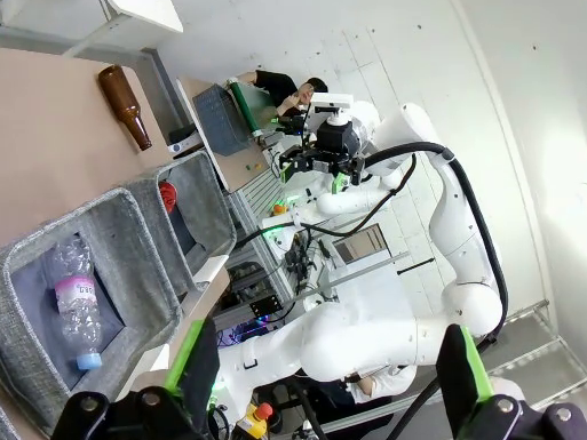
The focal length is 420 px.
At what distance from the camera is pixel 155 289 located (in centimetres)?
59.5

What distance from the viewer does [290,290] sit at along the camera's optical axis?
210.0 centimetres

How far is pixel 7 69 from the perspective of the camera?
1.657 feet

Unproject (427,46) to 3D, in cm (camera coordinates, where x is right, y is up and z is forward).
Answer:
(105.2, 138.4, 297.5)

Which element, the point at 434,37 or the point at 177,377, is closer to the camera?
the point at 177,377

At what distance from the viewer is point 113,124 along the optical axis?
0.780 metres

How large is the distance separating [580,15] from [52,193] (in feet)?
7.394

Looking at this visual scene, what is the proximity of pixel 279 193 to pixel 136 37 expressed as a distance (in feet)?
5.476

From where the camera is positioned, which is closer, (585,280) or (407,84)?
(585,280)

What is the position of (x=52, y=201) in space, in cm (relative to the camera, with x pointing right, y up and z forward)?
(-35.4, 2.9, 53.8)

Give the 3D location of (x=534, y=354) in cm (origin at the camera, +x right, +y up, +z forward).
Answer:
(201.2, -111.7, 292.2)

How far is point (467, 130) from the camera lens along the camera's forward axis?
305.8 cm

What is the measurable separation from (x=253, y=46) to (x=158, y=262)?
304.3 centimetres

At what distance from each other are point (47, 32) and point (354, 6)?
2279 millimetres

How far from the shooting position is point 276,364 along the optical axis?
0.873 m

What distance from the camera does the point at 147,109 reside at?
37.61 inches

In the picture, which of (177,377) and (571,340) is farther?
(571,340)

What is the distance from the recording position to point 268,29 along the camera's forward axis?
316.0 centimetres

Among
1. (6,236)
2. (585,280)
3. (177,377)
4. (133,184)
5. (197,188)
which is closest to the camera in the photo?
(177,377)

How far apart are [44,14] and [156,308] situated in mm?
1839

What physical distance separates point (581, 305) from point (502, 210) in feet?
3.375

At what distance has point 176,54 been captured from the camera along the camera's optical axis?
3.339 meters

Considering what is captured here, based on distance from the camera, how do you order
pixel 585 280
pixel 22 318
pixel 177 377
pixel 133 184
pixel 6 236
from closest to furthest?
pixel 177 377
pixel 22 318
pixel 6 236
pixel 133 184
pixel 585 280
